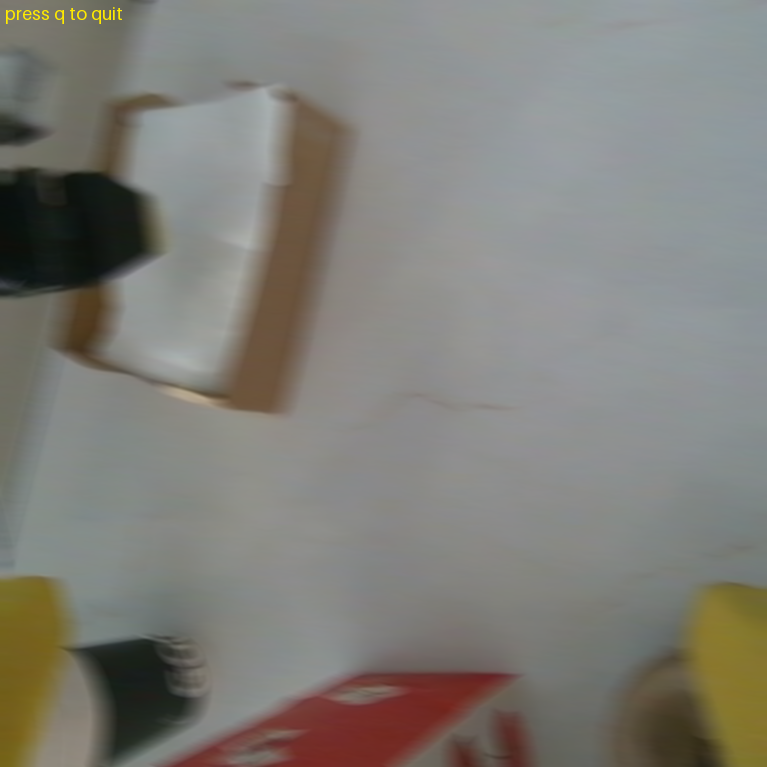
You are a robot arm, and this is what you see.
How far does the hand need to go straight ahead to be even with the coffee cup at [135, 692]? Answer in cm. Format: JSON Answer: {"result_cm": 19.7}
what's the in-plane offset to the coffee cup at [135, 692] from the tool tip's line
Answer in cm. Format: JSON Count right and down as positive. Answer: {"right_cm": -15.2, "down_cm": 28.4}
